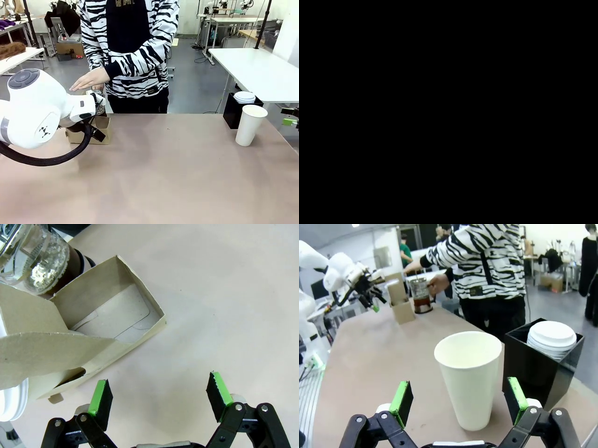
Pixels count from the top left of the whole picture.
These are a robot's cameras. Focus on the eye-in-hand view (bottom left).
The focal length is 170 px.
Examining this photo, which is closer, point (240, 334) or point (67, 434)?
point (67, 434)

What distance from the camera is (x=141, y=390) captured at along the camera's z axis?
23.8cm

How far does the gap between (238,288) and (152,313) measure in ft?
0.451

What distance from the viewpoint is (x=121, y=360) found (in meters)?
0.245

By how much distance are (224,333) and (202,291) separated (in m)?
0.069

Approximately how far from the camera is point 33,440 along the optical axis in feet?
0.866

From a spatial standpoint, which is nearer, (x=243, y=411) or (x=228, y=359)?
(x=243, y=411)

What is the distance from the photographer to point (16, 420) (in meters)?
0.272

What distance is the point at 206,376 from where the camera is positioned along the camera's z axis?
0.743 feet

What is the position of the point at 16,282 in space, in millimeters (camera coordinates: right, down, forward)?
(-156, -66, 147)

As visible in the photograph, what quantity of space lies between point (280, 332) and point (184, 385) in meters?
0.177

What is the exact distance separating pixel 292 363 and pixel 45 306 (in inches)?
14.01

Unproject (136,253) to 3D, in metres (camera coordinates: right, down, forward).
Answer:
(-0.021, -0.139, 0.252)

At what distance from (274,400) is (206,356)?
0.143m

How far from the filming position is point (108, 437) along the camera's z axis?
0.245ft

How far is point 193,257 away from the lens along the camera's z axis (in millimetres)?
238

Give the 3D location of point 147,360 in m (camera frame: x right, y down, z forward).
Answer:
(-0.004, 0.031, 0.240)

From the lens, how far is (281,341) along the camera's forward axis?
0.211 meters

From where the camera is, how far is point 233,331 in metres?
0.224

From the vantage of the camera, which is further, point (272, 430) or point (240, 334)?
point (240, 334)

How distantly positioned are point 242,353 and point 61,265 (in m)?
0.275
